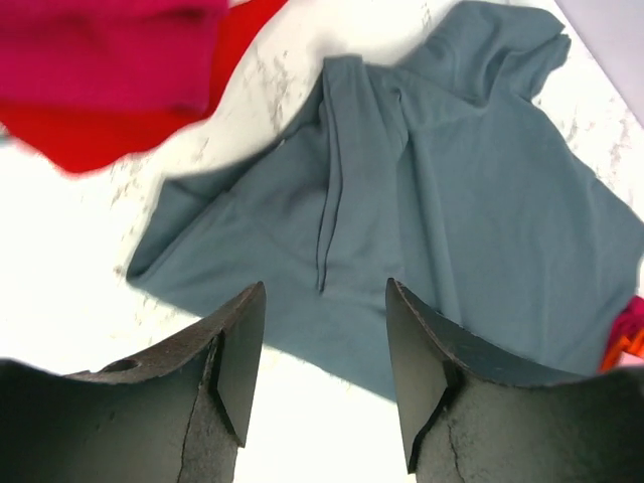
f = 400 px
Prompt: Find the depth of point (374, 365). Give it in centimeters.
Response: 39.0 cm

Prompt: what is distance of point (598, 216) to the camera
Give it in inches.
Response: 19.8 in

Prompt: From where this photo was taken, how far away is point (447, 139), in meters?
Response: 0.378 m

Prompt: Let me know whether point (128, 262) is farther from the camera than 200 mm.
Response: yes

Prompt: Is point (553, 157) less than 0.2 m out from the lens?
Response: no

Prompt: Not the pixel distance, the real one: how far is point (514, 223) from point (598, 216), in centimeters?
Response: 15.2 cm

